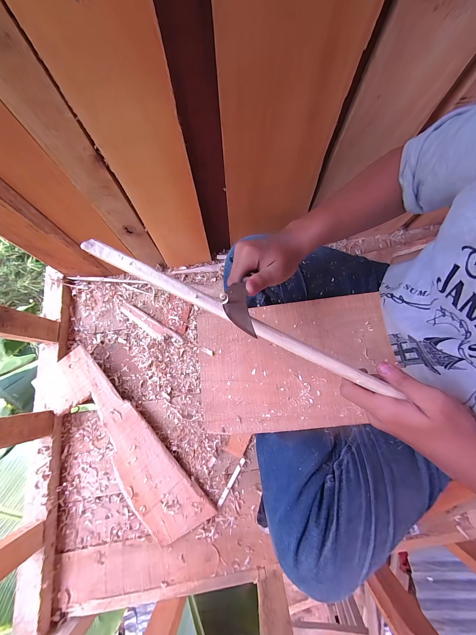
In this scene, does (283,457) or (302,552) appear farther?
(283,457)

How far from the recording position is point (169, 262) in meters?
0.611

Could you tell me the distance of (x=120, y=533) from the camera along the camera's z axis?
493 mm

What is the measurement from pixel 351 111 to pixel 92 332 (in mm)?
675

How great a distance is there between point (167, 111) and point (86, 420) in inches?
24.09

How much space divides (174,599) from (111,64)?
0.831 m

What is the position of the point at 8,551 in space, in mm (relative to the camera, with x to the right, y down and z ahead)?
(-383, 391, 397)

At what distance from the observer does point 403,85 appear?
308 mm

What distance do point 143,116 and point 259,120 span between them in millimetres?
144

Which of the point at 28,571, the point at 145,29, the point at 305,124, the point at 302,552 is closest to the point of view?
the point at 145,29

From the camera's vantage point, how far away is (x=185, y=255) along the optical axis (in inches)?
23.53

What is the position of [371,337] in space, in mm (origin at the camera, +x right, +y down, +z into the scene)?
(217, 33, 386)

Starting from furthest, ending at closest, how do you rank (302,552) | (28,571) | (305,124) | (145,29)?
(28,571) → (305,124) → (302,552) → (145,29)

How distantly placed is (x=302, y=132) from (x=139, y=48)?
0.216 meters

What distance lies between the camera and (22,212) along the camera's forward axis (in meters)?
0.395

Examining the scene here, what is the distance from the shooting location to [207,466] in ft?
1.715

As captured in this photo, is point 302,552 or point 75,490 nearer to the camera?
point 302,552

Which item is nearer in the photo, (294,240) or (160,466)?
(294,240)

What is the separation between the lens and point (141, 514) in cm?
48.3

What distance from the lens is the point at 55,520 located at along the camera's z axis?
48.7 centimetres

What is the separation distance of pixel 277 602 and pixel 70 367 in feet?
1.984

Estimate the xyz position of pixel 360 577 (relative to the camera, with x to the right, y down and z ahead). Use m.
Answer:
(0.148, 0.314, 0.287)

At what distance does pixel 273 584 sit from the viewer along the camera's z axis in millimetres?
451
